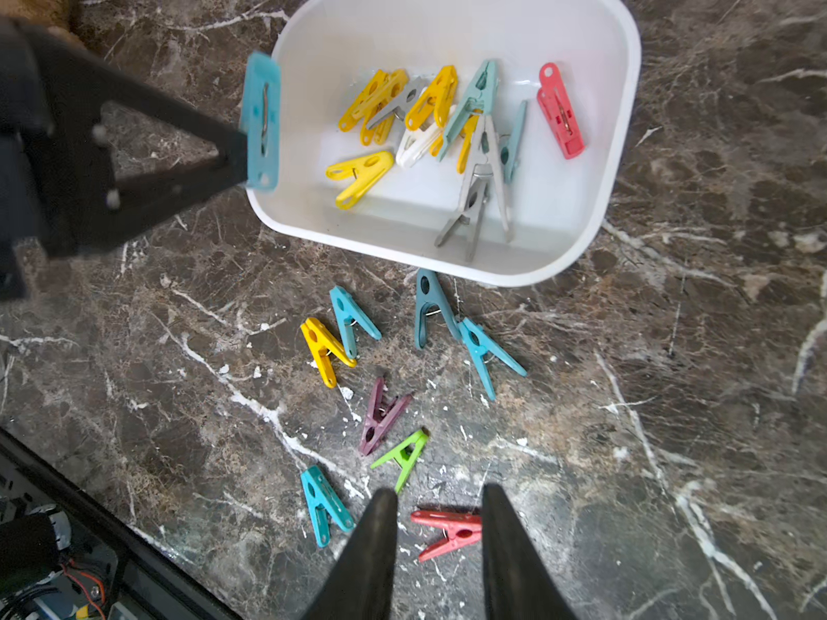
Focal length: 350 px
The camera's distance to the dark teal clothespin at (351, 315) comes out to 11 inches.
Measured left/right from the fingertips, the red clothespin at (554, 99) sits 3 inches to the right.
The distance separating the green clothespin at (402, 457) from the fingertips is 7 inches.
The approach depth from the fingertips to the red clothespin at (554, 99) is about 8 inches.
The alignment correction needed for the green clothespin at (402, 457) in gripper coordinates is 1 inch to the left and 5 inches down.
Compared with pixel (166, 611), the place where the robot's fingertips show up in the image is higher.
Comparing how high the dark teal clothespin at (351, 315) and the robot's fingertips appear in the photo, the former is higher.
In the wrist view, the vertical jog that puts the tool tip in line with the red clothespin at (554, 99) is 4 inches up.
